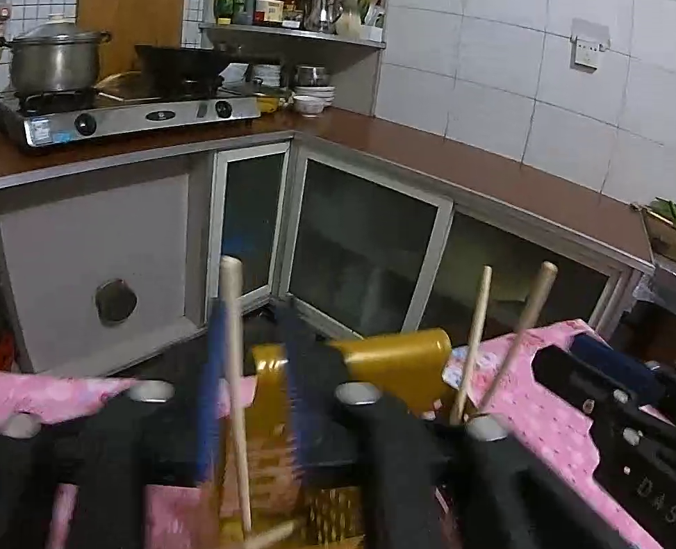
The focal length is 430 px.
Which one is farther, camera-wise: the spot at pixel (147, 212) or the spot at pixel (394, 82)?
Of the spot at pixel (147, 212) and the spot at pixel (394, 82), the camera is farther from the spot at pixel (394, 82).

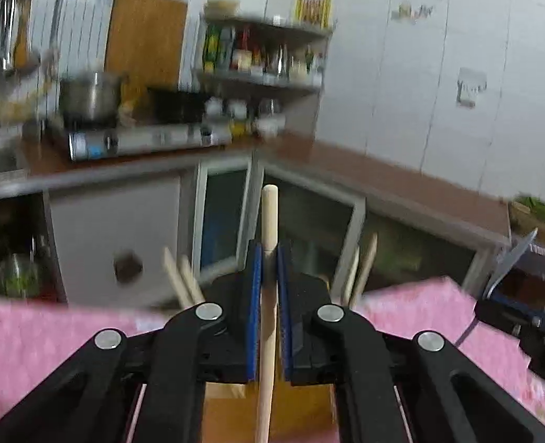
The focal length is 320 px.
Which one is farther, camera-wise: the spot at pixel (159, 280) or the spot at pixel (324, 391)?
Of the spot at pixel (159, 280) and the spot at pixel (324, 391), the camera is farther from the spot at pixel (159, 280).

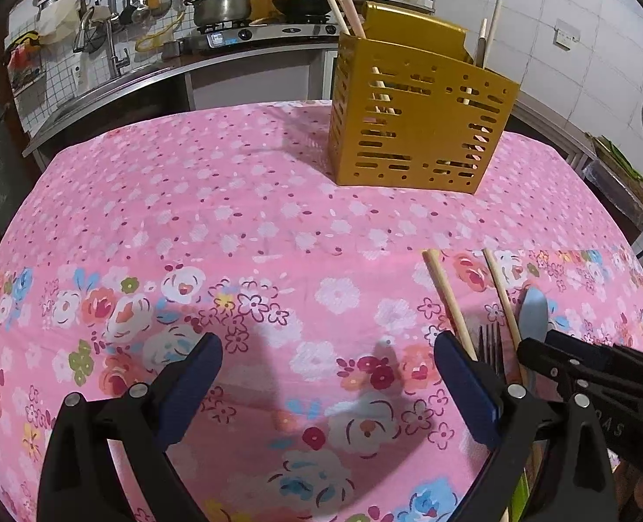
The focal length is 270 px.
Which one is farther, camera-wise: the spot at pixel (381, 260) or the spot at pixel (548, 164)?
Of the spot at pixel (381, 260) and the spot at pixel (548, 164), the camera is farther from the spot at pixel (548, 164).

